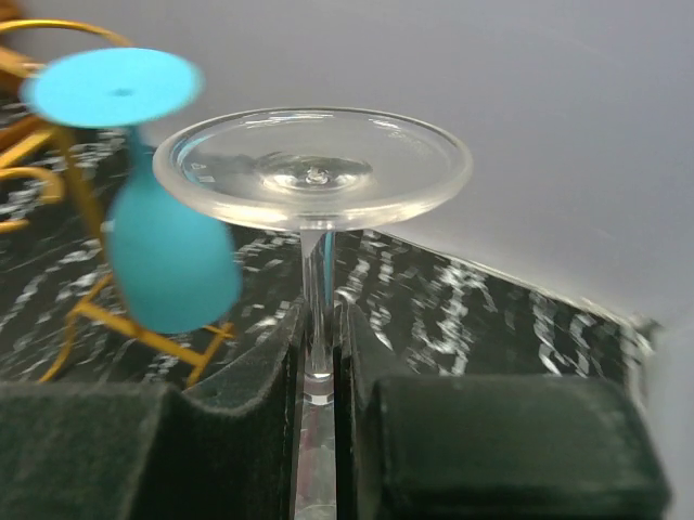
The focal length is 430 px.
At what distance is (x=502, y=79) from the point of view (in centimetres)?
46.5

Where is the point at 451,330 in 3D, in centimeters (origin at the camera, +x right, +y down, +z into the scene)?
(13.5, 8.7, 55.3)

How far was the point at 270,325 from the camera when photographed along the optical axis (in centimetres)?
51.7

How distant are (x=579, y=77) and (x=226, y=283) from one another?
410 mm

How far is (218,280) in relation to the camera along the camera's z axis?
0.298 metres

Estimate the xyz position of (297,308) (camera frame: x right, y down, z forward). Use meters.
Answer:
(-0.016, 0.014, 0.135)

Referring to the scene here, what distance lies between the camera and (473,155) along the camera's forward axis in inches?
21.19

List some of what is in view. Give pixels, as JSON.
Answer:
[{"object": "clear wine glass", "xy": [316, 167]}]

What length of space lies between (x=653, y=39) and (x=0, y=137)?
2.697 ft

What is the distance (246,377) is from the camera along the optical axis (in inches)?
3.21

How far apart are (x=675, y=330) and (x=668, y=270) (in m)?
0.099

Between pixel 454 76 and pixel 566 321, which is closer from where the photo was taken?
pixel 454 76

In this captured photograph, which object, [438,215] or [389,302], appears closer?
[389,302]

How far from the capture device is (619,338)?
0.590 metres

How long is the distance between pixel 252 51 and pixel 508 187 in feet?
1.225

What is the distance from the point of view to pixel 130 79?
212mm

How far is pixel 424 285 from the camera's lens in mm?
593

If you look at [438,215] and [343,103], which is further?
[438,215]
